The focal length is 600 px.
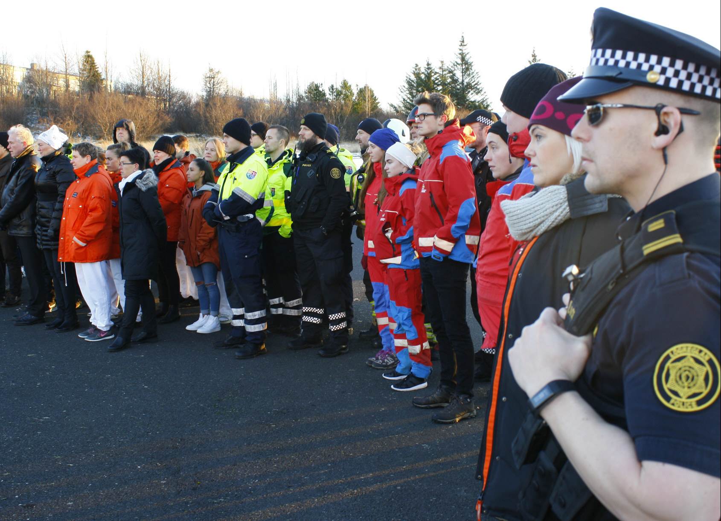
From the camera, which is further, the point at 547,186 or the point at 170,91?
the point at 170,91

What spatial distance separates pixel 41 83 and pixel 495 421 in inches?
1870

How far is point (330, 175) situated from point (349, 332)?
5.93ft

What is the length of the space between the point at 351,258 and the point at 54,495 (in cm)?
362

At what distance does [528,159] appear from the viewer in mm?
2846

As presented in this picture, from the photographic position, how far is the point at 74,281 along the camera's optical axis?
22.7ft

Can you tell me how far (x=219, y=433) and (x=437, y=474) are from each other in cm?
157

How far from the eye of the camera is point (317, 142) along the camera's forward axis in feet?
20.1

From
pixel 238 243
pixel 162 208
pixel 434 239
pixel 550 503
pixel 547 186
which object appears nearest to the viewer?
pixel 550 503

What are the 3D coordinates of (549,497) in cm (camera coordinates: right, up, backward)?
(42, -52, -132)

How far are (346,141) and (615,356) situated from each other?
40.0 metres

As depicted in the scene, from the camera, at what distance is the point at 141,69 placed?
44.3 meters

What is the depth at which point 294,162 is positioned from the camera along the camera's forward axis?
630 centimetres

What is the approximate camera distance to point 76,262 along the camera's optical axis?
21.7 ft

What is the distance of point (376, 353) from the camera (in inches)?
235

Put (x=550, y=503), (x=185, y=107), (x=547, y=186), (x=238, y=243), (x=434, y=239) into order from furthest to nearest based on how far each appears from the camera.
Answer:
(x=185, y=107) > (x=238, y=243) > (x=434, y=239) > (x=547, y=186) > (x=550, y=503)

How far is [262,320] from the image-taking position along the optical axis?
601cm

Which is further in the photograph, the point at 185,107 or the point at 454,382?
the point at 185,107

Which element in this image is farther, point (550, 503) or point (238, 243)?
point (238, 243)

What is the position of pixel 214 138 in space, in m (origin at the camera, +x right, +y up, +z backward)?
(-1.92, 1.61, -7.84)

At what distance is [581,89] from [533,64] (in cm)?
158

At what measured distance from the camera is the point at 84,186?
652 centimetres

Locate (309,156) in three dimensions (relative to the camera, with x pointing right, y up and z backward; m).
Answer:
(-0.52, 1.07, -6.12)
